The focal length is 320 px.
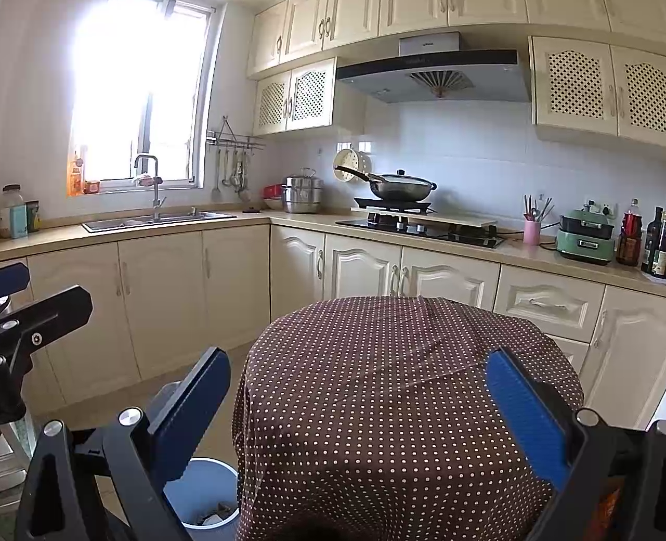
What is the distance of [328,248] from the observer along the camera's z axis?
1518 mm

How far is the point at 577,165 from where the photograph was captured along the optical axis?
1159 millimetres

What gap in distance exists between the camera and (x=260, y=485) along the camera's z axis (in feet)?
1.107

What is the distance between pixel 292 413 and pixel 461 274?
0.944 meters

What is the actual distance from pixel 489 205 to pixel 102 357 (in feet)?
6.562

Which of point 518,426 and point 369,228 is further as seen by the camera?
point 369,228

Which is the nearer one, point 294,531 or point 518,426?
point 518,426

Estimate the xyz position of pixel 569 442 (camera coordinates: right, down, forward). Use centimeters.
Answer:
(6.1, 4.7, 5.9)

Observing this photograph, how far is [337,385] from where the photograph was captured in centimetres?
42.3

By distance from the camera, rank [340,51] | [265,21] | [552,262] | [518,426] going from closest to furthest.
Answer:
[518,426]
[552,262]
[340,51]
[265,21]

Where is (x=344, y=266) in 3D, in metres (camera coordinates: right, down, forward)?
(0.055, -0.020, 1.474)

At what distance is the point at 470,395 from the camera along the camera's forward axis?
0.391m

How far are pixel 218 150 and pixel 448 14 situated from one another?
1625mm

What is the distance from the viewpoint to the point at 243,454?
571 millimetres

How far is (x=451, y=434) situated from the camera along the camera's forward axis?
1.051 feet

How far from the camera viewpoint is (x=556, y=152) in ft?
3.996

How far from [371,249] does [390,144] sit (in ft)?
2.707

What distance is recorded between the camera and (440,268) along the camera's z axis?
1177mm

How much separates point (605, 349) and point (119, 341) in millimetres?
1927

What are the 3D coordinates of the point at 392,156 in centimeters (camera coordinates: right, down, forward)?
(35.2, -68.4, 181.6)

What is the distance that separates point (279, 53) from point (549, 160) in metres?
1.724

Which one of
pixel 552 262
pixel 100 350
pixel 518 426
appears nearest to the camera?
pixel 518 426

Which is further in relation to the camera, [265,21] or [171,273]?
[265,21]
